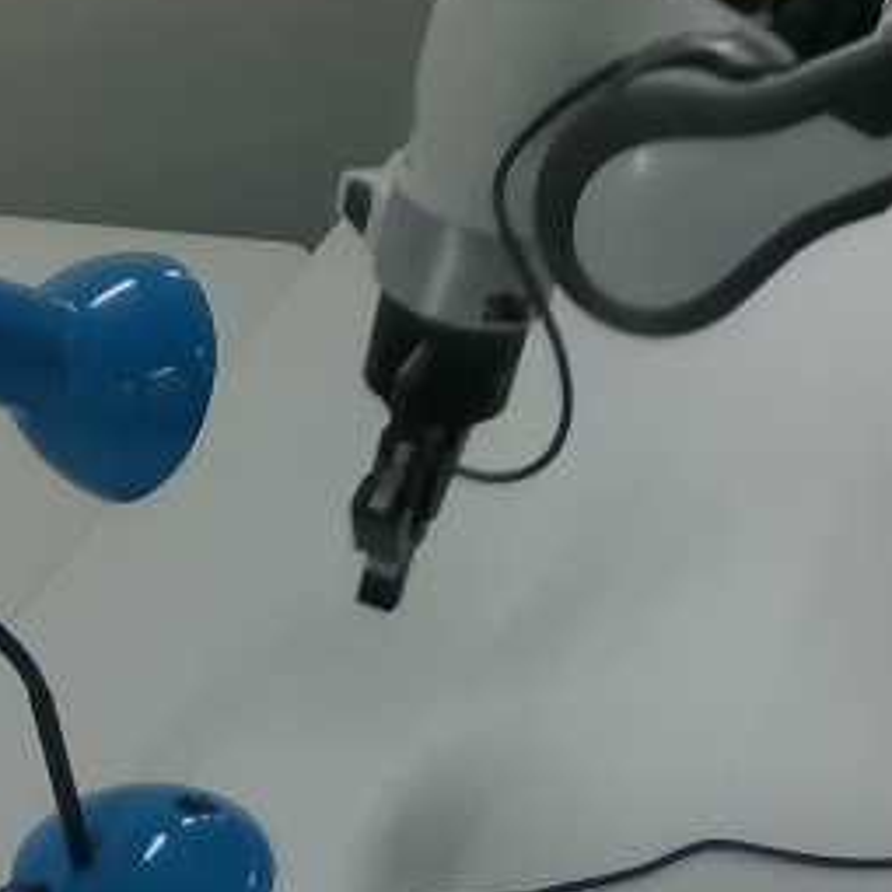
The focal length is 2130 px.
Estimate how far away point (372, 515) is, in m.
1.04
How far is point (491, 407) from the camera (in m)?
1.03
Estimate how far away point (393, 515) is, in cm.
103.3
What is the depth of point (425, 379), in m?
1.01
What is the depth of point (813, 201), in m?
0.84
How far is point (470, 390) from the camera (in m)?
1.02
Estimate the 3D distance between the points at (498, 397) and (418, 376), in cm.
4.4
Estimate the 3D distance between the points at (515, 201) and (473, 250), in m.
0.03
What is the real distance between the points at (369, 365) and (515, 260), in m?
0.10
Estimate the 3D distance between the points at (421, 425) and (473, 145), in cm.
14.2
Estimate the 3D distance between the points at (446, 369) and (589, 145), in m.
0.17
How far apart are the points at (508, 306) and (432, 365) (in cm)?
5.0
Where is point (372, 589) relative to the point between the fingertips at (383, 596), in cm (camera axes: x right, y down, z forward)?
-0.6, -0.3, -1.7
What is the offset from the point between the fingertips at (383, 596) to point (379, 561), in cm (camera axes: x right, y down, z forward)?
-0.3, -1.6, -2.8
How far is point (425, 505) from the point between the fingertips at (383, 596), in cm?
7.4
